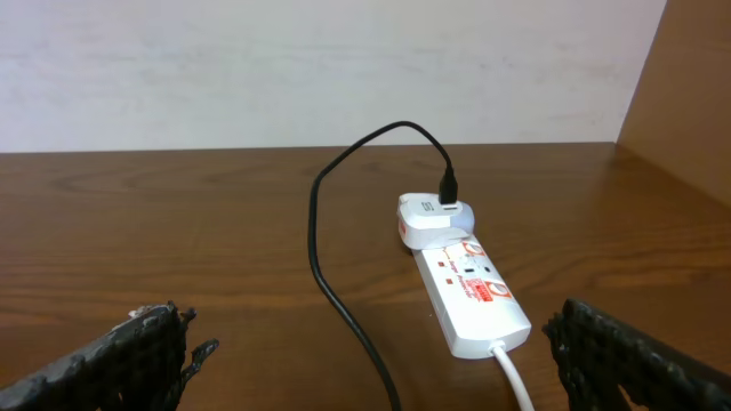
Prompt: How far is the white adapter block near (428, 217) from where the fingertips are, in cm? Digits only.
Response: 25.9

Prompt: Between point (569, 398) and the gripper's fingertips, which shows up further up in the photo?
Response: the gripper's fingertips

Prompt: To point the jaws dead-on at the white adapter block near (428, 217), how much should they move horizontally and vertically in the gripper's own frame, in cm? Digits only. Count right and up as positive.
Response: [6.0, -8.3]

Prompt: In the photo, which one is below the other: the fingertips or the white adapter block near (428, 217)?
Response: the fingertips

